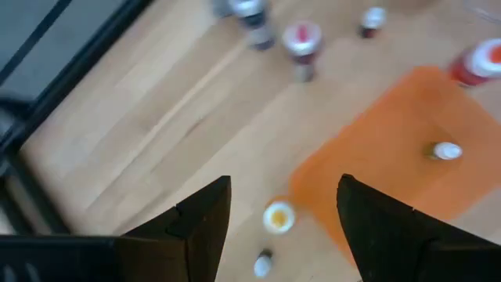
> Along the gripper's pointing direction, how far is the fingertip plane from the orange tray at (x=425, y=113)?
Roughly 19.8 cm
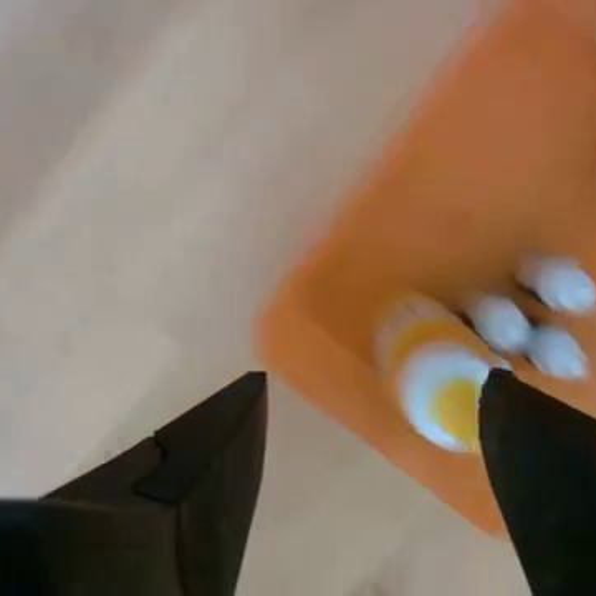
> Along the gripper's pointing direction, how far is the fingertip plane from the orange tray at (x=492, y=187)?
Roughly 13.6 cm
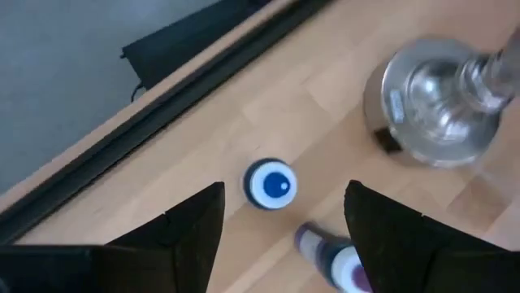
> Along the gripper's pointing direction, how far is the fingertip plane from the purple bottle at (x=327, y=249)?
Roughly 4.7 cm
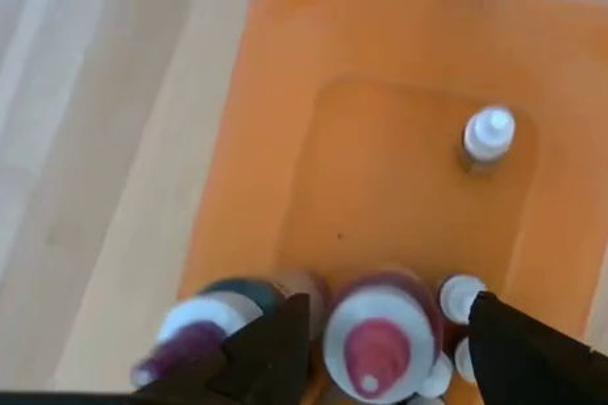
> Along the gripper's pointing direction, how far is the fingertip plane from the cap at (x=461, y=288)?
Roughly 5.8 cm
